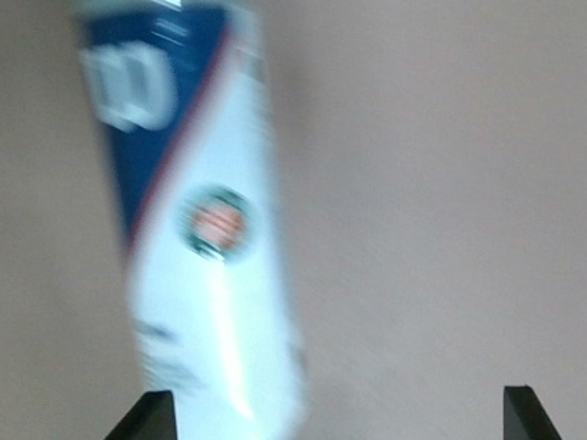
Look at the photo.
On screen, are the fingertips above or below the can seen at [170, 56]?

Below.

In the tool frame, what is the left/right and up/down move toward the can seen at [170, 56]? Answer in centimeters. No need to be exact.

7 cm left, 11 cm up.

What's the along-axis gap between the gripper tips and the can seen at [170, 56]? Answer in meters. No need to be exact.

Roughly 0.07 m.

